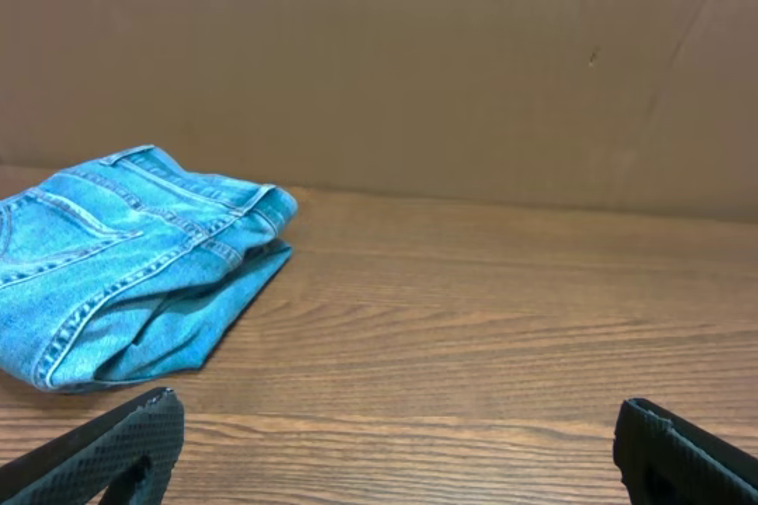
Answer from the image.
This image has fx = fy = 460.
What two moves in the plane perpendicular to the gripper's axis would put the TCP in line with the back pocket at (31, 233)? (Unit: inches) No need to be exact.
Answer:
Go 11 inches to the left and 3 inches down.
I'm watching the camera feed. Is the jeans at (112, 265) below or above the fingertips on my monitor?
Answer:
In the photo, the jeans at (112, 265) is above the fingertips.
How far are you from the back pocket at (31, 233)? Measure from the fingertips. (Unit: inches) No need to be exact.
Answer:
That's about 15 inches.
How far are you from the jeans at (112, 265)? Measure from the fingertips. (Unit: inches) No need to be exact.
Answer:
That's about 11 inches.
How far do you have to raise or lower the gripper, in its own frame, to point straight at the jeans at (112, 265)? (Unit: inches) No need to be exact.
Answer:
For the arm to point straight at the jeans at (112, 265), its up/down shift in the end effector's frame is 3 inches down.
